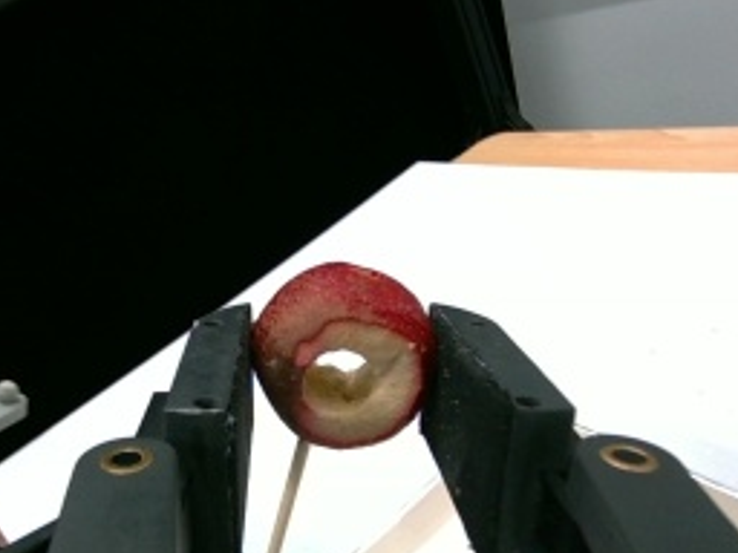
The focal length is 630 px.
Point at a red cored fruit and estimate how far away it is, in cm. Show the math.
Location: (341, 312)
Edge pixels: (280, 290), (408, 418)
Apparent size = sqrt((408 - 280)**2 + (418 - 290)**2) = 181 px
True size ~ 2.7 cm
Depth = focal length * true size / apparent size = 630 * 2.7 / 181 = 9.4 cm
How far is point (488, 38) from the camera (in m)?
1.443
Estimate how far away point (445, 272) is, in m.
0.444
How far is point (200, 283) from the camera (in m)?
1.382
